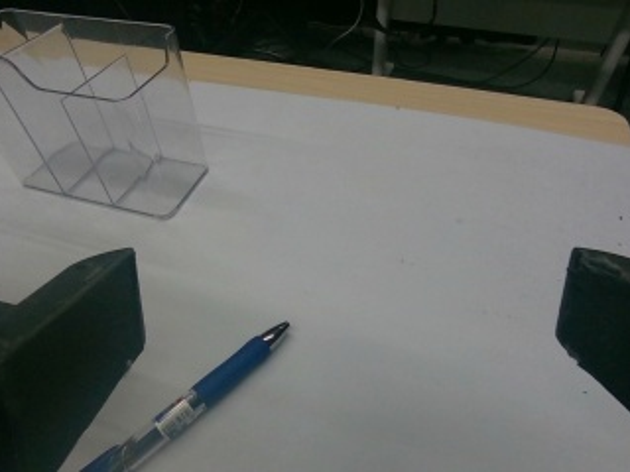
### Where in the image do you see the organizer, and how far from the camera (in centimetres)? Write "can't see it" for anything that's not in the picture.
(77, 109), 22.6 centimeters

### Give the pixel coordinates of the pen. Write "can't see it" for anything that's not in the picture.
(217, 384)

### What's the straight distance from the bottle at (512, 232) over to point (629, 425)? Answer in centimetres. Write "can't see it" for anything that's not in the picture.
can't see it

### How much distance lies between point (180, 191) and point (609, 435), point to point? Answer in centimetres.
The actual distance between point (180, 191) and point (609, 435) is close to 26.3 centimeters.

